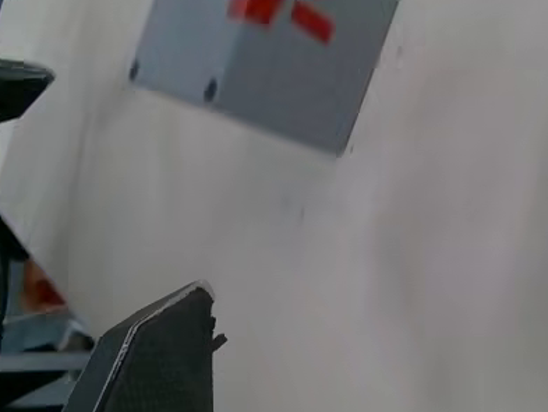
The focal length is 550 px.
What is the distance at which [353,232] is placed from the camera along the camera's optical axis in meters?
0.169

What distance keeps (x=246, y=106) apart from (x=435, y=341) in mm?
85

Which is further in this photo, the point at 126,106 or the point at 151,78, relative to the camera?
the point at 126,106

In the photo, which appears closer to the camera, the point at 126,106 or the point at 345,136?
the point at 345,136

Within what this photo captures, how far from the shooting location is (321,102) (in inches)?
7.01

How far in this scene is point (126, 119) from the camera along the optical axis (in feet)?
0.939

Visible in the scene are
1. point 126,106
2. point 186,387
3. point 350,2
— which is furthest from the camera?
point 126,106

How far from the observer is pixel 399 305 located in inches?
5.93

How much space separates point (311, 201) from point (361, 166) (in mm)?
21

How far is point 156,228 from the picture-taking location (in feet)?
0.772

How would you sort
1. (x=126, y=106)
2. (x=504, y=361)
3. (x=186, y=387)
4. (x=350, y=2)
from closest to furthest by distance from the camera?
(x=186, y=387) → (x=504, y=361) → (x=350, y=2) → (x=126, y=106)

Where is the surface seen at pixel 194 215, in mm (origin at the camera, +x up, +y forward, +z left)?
(-4, 221, 31)

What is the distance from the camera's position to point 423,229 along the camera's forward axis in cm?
15.4

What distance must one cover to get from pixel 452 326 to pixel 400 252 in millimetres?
27

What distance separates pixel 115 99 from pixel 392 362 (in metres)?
0.214

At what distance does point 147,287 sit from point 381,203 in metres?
0.108

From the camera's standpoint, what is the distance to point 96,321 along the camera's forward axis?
0.241 metres

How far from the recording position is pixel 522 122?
0.475 feet

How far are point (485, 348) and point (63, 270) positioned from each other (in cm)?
21.1

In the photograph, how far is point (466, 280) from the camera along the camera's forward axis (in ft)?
0.461

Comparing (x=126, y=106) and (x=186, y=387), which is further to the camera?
(x=126, y=106)

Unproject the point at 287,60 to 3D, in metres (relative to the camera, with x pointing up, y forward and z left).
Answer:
(0.043, 0.166, -0.004)

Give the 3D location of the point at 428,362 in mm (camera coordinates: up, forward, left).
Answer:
(-41, 139, -40)
